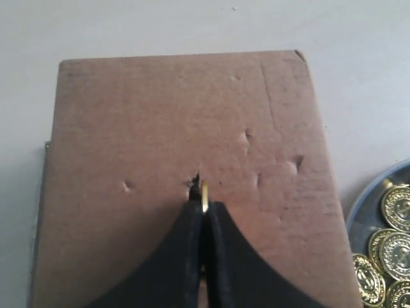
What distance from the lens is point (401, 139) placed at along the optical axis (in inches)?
10.79

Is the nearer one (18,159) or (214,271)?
(214,271)

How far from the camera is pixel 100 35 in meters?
0.311

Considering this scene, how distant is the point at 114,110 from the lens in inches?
6.34

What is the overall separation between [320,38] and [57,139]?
0.866 ft

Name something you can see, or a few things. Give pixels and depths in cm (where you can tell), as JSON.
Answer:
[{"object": "gold coin", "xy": [203, 195]}, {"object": "brown cardboard box", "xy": [129, 128], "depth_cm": 15.8}]

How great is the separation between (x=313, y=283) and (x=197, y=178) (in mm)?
66

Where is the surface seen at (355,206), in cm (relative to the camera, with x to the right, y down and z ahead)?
(11.4, 5.0, 24.0)

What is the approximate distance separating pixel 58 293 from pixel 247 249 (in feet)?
0.302

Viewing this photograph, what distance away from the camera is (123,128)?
0.158m

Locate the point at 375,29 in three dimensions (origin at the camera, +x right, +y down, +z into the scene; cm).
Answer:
(17.0, -10.9, 31.6)

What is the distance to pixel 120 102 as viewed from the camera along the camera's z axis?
0.163 m

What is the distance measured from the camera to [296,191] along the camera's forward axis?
148 mm

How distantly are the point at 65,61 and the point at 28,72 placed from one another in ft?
0.497

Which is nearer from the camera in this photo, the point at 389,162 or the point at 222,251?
the point at 222,251

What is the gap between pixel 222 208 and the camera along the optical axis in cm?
10.9

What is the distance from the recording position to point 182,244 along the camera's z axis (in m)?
0.084

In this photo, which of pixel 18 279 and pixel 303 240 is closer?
pixel 303 240
